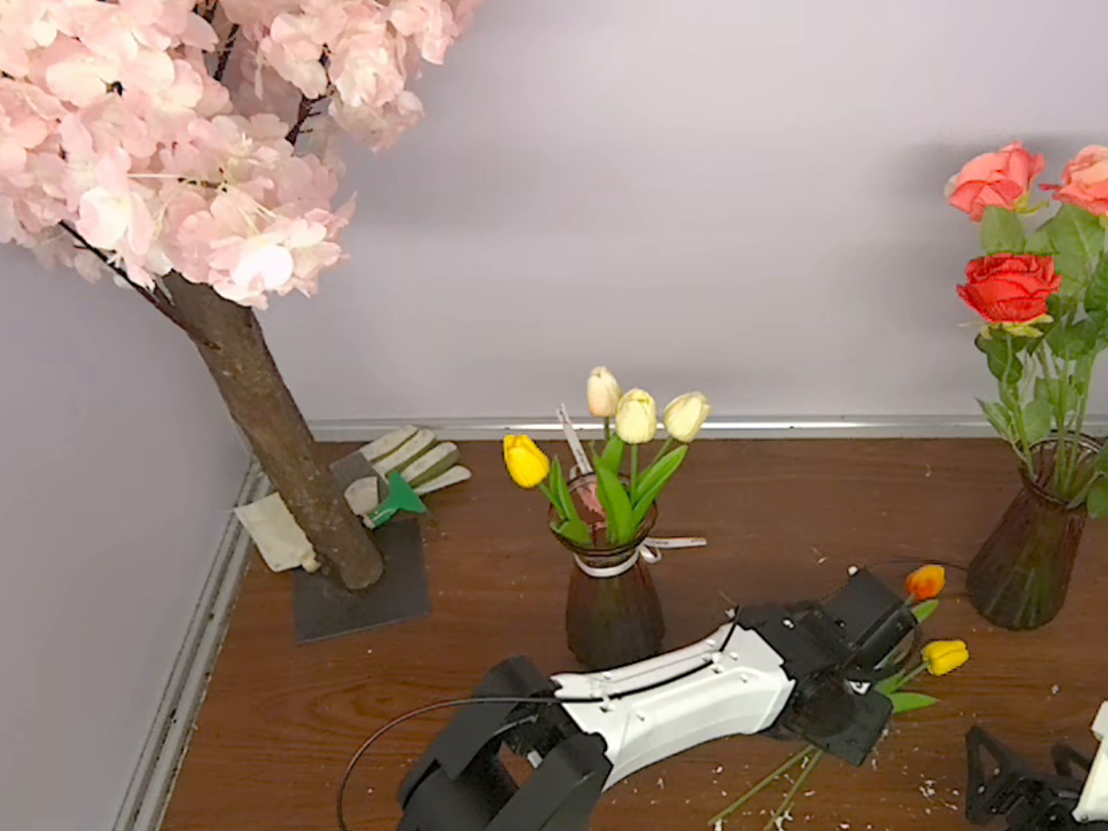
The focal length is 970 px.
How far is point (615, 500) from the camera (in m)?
0.86
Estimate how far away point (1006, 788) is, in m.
0.73
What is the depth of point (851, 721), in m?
0.82
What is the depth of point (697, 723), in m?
0.60
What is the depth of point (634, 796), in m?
0.93
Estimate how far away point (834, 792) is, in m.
0.93
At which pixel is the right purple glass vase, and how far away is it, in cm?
(1020, 571), 97.8 cm
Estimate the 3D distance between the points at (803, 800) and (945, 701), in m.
0.18
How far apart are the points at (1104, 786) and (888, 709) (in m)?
0.18
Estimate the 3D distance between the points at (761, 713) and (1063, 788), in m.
0.25
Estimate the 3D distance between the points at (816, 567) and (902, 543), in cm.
10.4
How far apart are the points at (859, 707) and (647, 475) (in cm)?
27.2
